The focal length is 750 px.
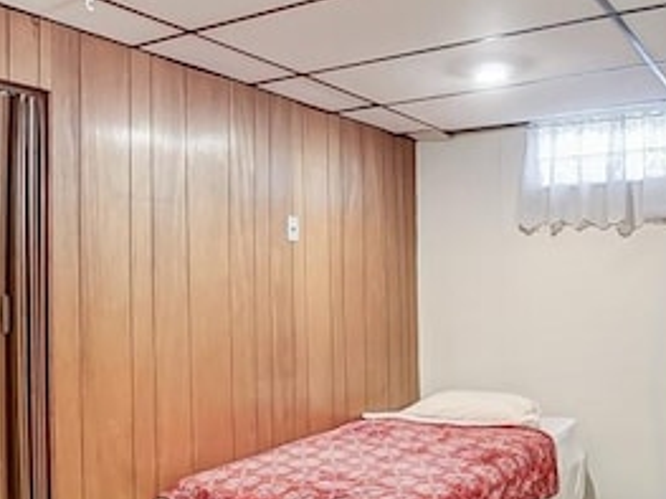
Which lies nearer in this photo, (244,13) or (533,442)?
(244,13)

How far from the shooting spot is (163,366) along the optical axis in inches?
126

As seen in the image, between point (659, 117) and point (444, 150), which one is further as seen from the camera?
point (444, 150)

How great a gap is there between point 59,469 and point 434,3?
6.96 ft

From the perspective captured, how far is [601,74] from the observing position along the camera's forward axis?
3463 millimetres

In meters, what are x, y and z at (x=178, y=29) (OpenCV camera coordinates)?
(-0.57, -0.82, 2.90)

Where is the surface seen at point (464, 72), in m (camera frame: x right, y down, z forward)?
(0.61, -0.80, 3.43)

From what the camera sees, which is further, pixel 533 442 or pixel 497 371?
pixel 497 371

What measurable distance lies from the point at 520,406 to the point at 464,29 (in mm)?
2153

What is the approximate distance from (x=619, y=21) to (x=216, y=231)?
1.92 m

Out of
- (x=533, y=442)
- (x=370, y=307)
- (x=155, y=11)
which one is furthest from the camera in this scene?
(x=370, y=307)

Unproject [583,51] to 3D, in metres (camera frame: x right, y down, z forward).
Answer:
(1.05, -0.82, 3.11)

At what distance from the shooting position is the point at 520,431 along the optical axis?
3814 millimetres

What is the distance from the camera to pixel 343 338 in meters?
4.34

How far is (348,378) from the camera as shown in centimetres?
435

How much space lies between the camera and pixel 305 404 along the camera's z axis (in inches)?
158

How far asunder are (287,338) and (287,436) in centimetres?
51

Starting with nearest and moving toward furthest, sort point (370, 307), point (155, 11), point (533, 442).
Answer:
point (155, 11) → point (533, 442) → point (370, 307)

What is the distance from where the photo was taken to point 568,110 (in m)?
4.18

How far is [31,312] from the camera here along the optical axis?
8.99 ft

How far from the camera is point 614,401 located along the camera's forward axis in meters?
4.28

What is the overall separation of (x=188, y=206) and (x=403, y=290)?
1.96 meters

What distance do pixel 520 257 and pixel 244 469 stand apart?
2.27 metres
